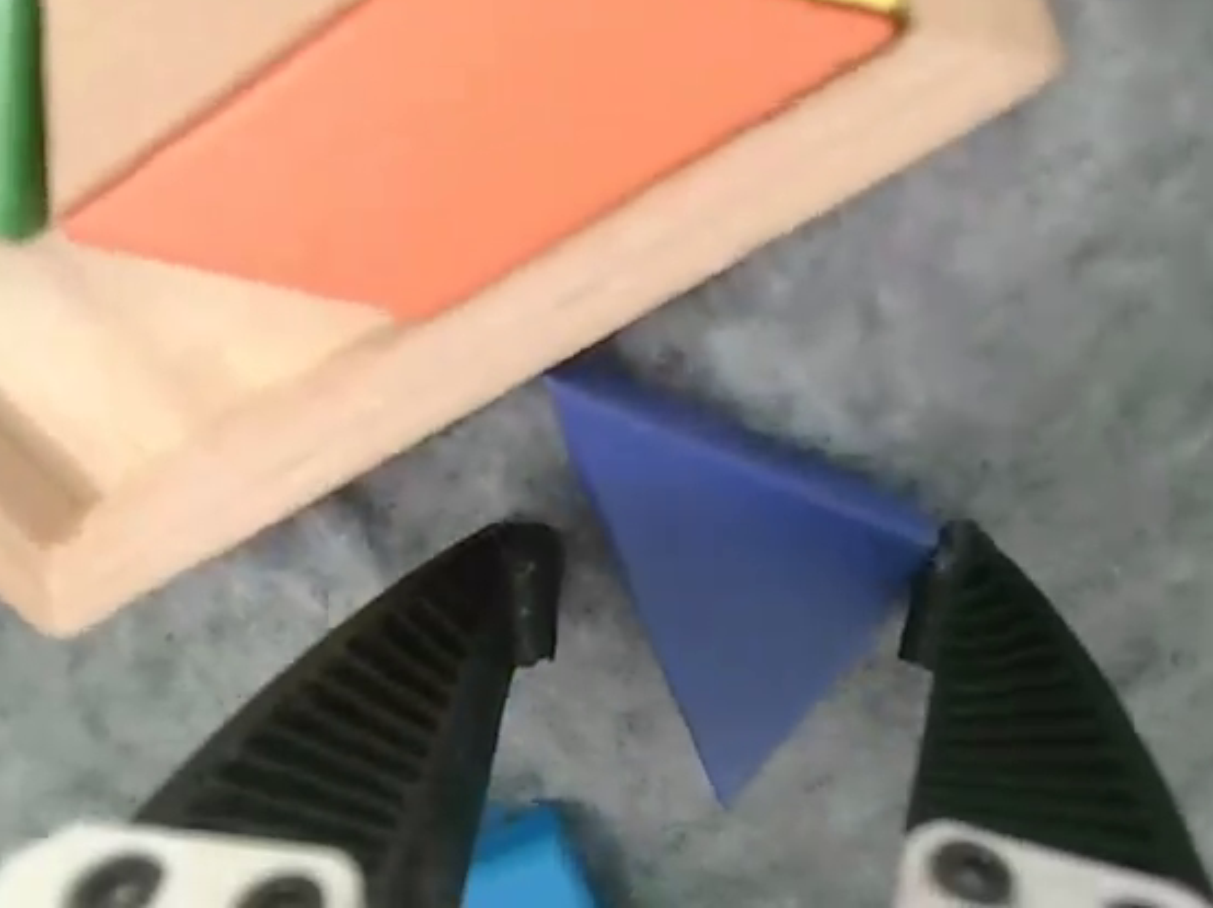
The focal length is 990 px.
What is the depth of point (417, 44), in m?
0.081
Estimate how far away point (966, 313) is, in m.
0.099
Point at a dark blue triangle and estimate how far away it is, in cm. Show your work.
Location: (752, 559)
Opposite edges: (630, 590), (877, 483)
Apparent span = √((877 − 630)² + (590 − 483)²) = 269 px
Actual span ≈ 2.9 cm
Distance = focal length × actual span / apparent span = 990 × 2.9 / 269 = 10.7 cm
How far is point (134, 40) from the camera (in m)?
0.081
